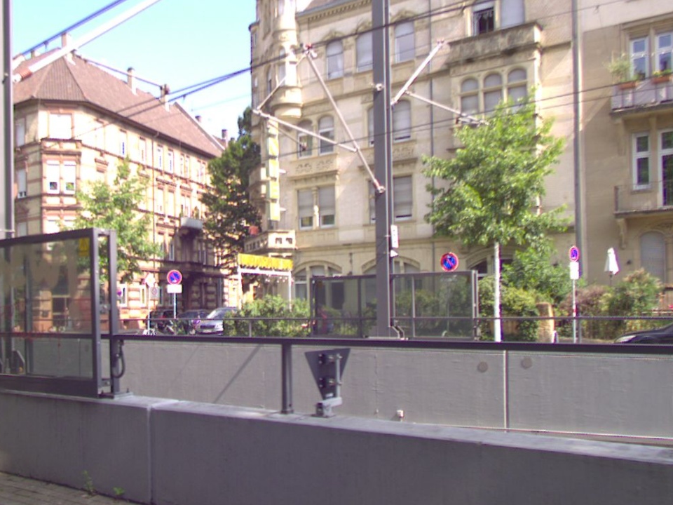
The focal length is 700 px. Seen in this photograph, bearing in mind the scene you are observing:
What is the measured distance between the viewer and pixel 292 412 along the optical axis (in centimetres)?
1307

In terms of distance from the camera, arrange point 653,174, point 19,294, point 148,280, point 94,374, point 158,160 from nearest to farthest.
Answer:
point 94,374 → point 19,294 → point 653,174 → point 148,280 → point 158,160

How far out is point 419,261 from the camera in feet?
107

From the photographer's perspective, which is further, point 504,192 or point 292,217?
point 292,217

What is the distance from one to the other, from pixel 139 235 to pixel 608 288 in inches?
684

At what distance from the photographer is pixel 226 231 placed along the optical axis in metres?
56.5

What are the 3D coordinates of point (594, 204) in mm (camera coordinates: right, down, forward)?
(9673, -1726, 29376)

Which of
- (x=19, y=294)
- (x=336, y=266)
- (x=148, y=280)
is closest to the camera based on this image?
(x=19, y=294)

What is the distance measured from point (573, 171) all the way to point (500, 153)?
1020 cm

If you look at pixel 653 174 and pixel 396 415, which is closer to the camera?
pixel 396 415

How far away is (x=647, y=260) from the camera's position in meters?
28.7

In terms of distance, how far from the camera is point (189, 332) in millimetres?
4423

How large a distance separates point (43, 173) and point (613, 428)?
4227cm

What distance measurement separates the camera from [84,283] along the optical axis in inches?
187

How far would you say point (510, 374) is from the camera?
11297 millimetres

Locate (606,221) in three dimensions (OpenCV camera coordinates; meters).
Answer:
(9.99, -1.08, 29.13)

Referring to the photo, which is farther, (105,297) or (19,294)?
(19,294)

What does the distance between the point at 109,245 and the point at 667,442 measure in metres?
8.52

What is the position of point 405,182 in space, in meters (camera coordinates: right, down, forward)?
(2.98, -3.10, 33.25)

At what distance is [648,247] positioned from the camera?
28.7m

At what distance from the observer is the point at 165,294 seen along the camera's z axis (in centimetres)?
2886

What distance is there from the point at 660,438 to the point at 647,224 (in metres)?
19.8

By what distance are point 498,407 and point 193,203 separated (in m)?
54.1
